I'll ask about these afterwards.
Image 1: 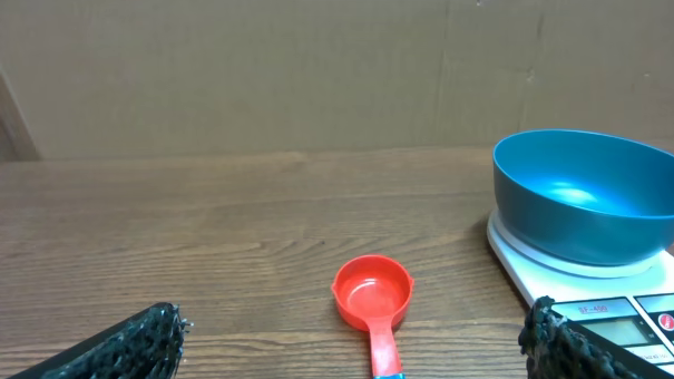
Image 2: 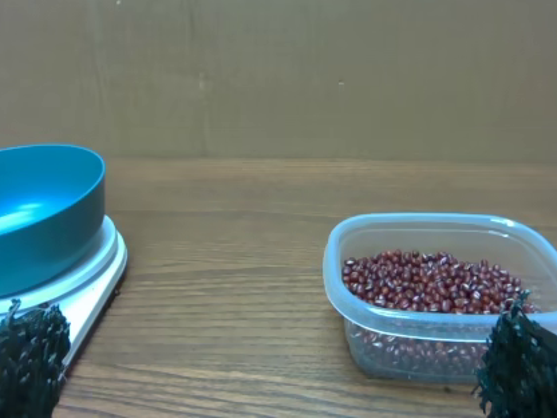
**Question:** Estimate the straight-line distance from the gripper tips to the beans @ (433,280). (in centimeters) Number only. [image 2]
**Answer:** 24.6

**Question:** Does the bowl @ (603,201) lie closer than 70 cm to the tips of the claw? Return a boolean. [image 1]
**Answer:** true

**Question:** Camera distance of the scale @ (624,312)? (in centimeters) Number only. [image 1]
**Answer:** 27.9

